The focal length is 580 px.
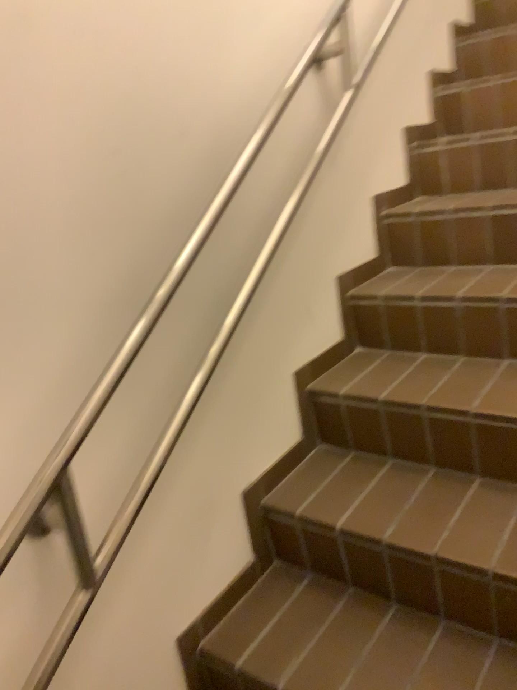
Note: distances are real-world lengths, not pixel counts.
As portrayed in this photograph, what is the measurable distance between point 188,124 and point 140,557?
84cm

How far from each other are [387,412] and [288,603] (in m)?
0.49

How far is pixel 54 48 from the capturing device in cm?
89

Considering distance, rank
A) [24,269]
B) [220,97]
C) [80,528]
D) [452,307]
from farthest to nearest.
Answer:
[452,307] > [220,97] > [80,528] > [24,269]

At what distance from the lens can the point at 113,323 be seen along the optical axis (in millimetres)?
1010

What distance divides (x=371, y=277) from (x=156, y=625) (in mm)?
1123

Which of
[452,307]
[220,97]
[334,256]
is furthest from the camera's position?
[334,256]

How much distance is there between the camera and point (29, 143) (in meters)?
0.86

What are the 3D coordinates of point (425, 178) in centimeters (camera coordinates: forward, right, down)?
(196, 57, -54)

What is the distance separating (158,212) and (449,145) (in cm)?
125

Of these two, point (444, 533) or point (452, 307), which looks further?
point (452, 307)

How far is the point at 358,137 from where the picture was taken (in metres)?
1.69

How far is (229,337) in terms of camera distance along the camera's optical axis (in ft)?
3.85

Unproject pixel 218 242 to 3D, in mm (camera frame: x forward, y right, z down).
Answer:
(1230, -83, -201)

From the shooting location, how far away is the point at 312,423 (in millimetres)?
1554

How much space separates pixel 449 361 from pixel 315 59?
848 millimetres

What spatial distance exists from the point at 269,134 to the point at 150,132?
377 mm

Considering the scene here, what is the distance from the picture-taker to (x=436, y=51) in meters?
2.12

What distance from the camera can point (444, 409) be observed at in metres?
1.31

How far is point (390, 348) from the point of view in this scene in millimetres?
1655

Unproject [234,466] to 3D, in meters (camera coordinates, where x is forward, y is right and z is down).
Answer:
(1.32, -0.05, 0.29)

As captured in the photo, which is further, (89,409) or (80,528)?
(80,528)

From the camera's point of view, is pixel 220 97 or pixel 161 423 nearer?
pixel 161 423
